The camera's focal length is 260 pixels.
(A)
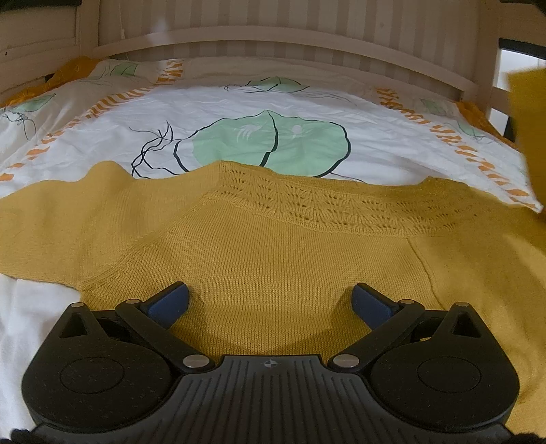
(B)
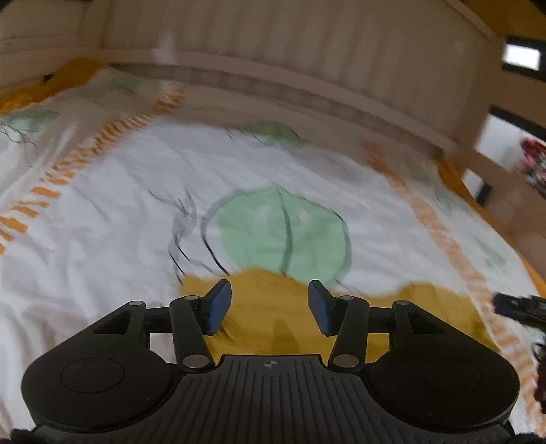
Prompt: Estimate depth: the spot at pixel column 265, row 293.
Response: Somewhere near 27.9 cm.

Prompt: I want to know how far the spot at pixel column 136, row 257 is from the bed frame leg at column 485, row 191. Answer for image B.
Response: About 129.0 cm.

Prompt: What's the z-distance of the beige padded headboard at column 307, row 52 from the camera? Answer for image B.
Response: That's 85.4 cm.

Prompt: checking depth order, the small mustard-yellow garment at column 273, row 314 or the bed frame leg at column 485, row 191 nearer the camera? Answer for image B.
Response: The small mustard-yellow garment sits closer.

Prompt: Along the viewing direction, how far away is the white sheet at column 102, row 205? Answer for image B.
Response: It's 31.3 cm away.

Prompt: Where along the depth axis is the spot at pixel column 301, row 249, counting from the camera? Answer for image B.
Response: Roughly 36.6 cm from the viewpoint.

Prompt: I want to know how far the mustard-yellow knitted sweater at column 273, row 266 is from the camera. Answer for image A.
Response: It's roughly 13.7 cm from the lens.

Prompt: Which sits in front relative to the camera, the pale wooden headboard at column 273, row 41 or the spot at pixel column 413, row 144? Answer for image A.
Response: the spot at pixel column 413, row 144

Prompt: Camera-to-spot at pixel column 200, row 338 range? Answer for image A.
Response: Looks like 10.5 cm.

